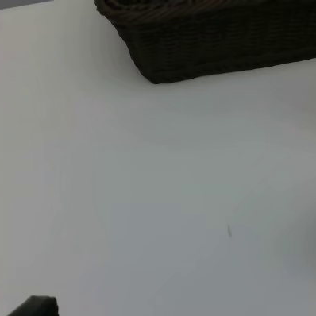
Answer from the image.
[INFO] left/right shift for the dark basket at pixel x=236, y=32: 1.8 inches right
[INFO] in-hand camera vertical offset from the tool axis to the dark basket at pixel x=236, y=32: 1.4 inches up
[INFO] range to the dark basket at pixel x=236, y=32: 17.9 inches
